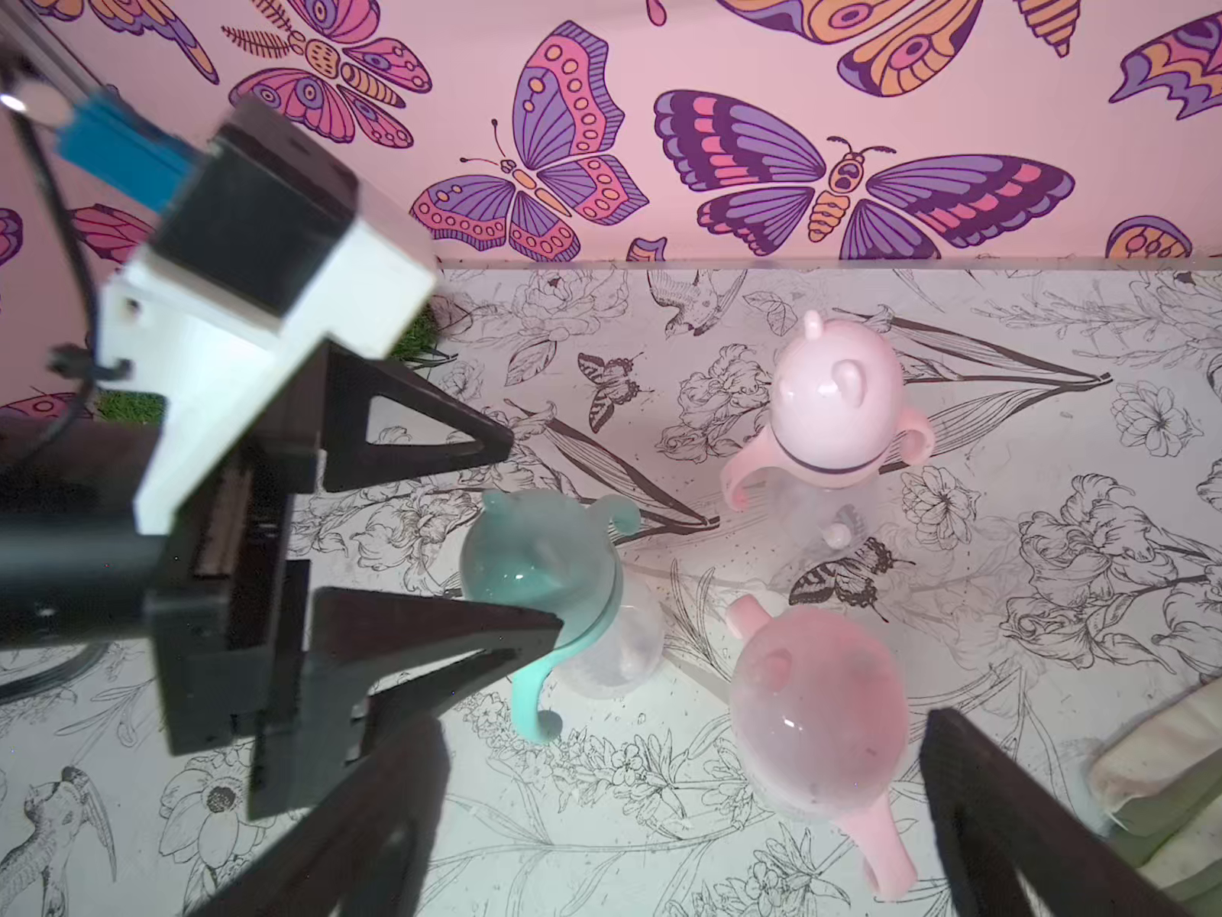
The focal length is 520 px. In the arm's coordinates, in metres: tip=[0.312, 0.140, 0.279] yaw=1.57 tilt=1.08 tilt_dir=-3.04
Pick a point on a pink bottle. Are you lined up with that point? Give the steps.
Pink bottle: pixel (819, 704)
Going straight down, the gripper lands at: (763, 808)
Gap right in the image ≈ 0.030 m
Gap up in the image ≈ 0.020 m
Image right, in the arm's axes = (cos(yaw), sin(yaw)) = (cos(1.57), sin(1.57)) = (0.001, 1.000)
Image up, in the arm's axes = (-sin(yaw), cos(yaw)) = (-1.000, 0.001)
Move = gap right × image right + gap up × image up = 0.030 × (0.001, 1.000) + 0.020 × (-1.000, 0.001) = (-0.020, 0.030) m
New position = tip + move = (0.312, 0.140) + (-0.020, 0.030) = (0.292, 0.170) m
Distance to move = √((-0.020)² + 0.030²) = 0.036 m
Lined up (within 0.02 m)? 0.036 ≥ 0.02, so no
